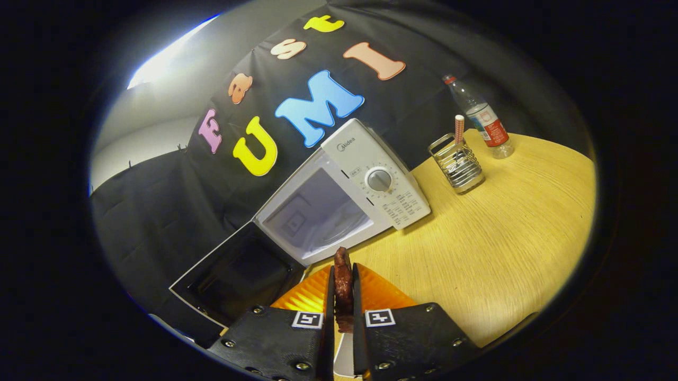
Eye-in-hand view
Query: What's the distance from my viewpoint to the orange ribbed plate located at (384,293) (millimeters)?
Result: 92 mm
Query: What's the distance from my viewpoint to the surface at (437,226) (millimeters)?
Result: 253 mm
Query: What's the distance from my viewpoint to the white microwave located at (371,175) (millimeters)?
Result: 264 mm
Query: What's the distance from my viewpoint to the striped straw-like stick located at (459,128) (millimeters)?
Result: 187 mm
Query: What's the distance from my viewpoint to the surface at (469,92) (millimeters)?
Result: 192 mm
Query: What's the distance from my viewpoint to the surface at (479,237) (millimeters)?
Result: 169 mm
